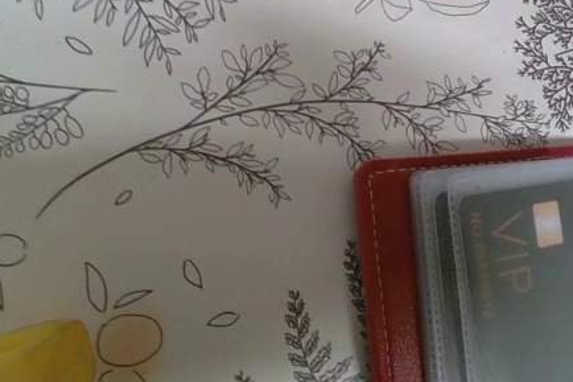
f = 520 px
Question: Would you say the wallet is left or right of the gripper? Answer in a sentence.
Answer: That's right.

Question: left or right for the black VIP credit card seen at column 540, row 250
Tell me briefly.
Answer: My answer: right.

Question: For this image, determine the depth of the red card holder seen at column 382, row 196. Give it in inches. Round it. Tell me briefly.
Answer: Looks like 5 inches.

Question: What distance is the black VIP credit card seen at column 540, row 250 from the camera at (inches)? Round it. Tell me briefly.
Answer: About 5 inches.

